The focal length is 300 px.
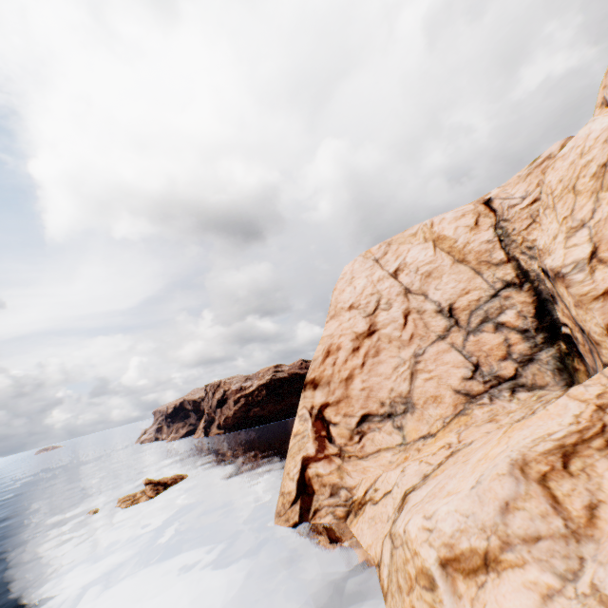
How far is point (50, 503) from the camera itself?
186 ft

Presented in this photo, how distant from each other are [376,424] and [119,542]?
29.3 metres

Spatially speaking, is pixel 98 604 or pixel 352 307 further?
pixel 352 307

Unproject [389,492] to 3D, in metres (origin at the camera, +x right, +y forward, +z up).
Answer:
(6.27, 22.17, -13.75)

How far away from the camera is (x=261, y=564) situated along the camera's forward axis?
21.5 meters

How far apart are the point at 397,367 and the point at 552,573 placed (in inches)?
984

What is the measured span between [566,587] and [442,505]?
4738 mm

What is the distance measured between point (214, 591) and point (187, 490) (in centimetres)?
2658

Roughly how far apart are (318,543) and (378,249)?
36055 mm

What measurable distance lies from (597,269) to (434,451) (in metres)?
16.2

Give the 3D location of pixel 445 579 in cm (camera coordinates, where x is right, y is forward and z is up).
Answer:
(530, 1142, -1033)

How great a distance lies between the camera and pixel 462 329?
31.3m

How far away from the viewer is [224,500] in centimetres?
3584

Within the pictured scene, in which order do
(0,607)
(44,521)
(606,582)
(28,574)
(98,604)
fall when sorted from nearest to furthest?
1. (606,582)
2. (98,604)
3. (0,607)
4. (28,574)
5. (44,521)

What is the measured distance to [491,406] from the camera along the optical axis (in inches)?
1017

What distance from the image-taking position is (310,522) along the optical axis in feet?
84.0

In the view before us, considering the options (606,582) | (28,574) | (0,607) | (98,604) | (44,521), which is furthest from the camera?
(44,521)

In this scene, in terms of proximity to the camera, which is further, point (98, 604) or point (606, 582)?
point (98, 604)

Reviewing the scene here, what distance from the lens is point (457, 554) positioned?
38.1 ft

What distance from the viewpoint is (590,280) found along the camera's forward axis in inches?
677

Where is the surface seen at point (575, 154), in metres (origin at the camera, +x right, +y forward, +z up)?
(18.07, 20.25, 9.97)

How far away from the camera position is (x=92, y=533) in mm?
35844

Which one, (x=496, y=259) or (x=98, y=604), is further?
(x=496, y=259)
